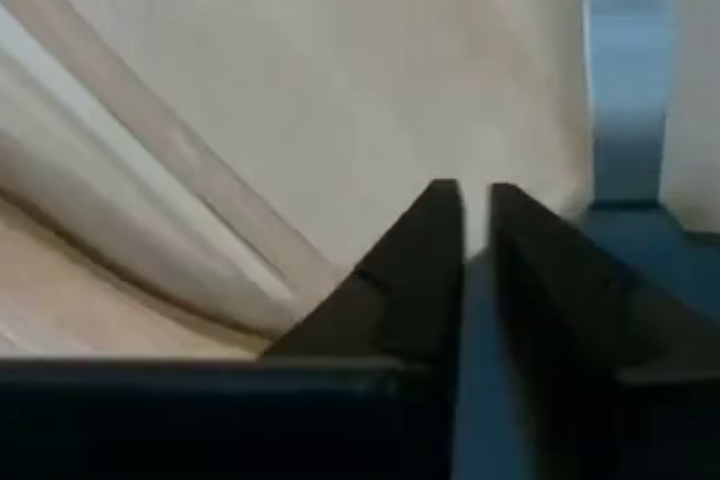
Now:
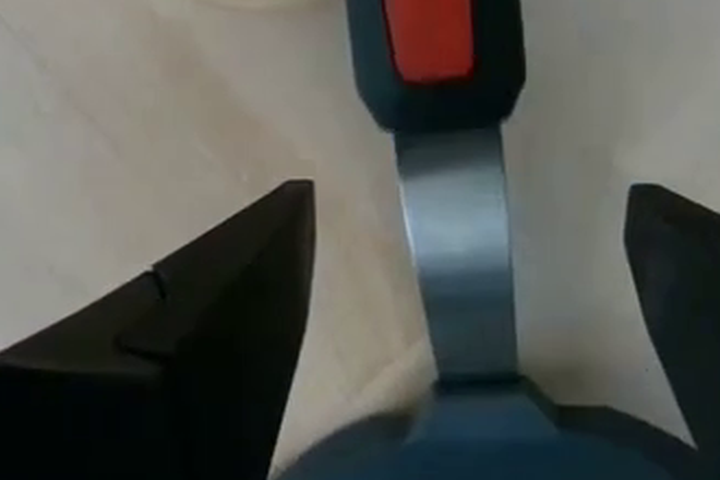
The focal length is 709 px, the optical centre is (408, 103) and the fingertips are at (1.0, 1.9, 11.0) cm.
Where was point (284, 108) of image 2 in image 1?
out of view
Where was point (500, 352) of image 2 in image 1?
[646, 184]
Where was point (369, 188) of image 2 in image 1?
[551, 46]
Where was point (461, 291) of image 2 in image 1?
[624, 125]
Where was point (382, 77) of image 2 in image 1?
out of view
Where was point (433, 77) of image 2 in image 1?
out of view
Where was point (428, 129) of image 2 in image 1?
out of view
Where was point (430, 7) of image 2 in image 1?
out of view
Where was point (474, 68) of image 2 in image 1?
out of view
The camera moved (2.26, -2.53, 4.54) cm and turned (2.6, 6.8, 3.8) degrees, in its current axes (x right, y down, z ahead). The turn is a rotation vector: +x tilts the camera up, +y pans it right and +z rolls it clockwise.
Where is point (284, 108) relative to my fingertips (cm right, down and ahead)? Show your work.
Same point in image 1: out of view, so can't triangulate
Estimated depth ≈ 13.2 cm
Right of the camera = (x - centre x) * depth / focal length = (284 - 408) * 13.2 / 709 = -2.3 cm
Down from the camera = (y - centre y) * depth / focal length = (108 - 103) * 13.2 / 709 = 0.1 cm
From the fingertips = (right, down, depth) - fingertips = (-2.3, 0.1, 13.2) - (1.0, 1.9, 11.0) = (-3.3, -1.8, 2.2) cm
Would closing now pinch that exact spot? no
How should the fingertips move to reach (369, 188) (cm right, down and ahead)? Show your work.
Same point in image 1: (551, 46)
Lens distortion: small
Corrected for the turn = (551, 46) rotated by (-2.6, -6.8, -3.8) degrees = (462, 73)
Parallax in y = 73 - 188 = -115 px
Pixels from centre = 73 - 103 = -30 px
Depth = (focal length * move down - pixels from centre * move ahead) / parallax = (709 * (-2.53) - (-30) * 4.54) / (-115) = (-1793.77 - (-136.2)) / (-115) = -1657.57 / (-115) = 14.4 cm
Right of the camera = (x - centre x) * depth / focal length = (369 - 408) * 14.4 / 709 = -0.8 cm
Down from the camera = (y - centre y) * depth / focal length = (188 - 103) * 14.4 / 709 = 1.7 cm
From the fingertips = (right, down, depth) - fingertips = (-0.8, 1.7, 14.4) - (1.0, 1.9, 11.0) = (-1.8, -0.2, 3.4) cm
Would closing now pinch that exact spot? no
